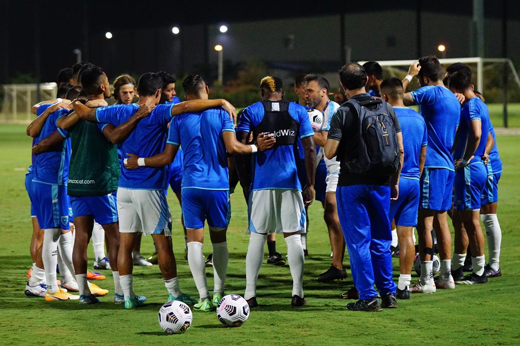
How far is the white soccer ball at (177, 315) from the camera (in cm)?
1113.3
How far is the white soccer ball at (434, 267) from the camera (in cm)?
1546.9
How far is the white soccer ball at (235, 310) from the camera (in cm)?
1143.7
